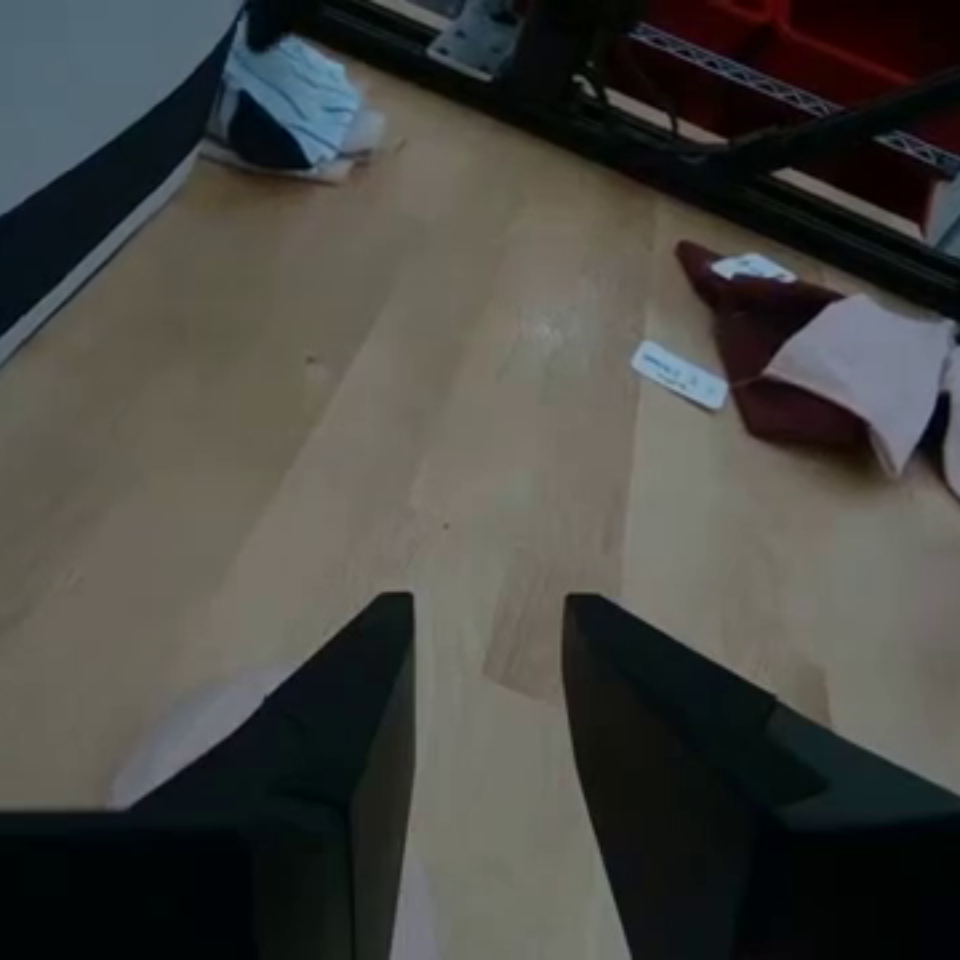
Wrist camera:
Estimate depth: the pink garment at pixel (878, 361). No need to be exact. Approx. 438 millimetres
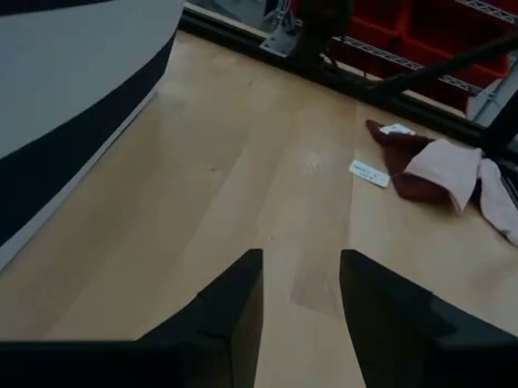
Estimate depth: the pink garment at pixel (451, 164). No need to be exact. Approx. 445 millimetres
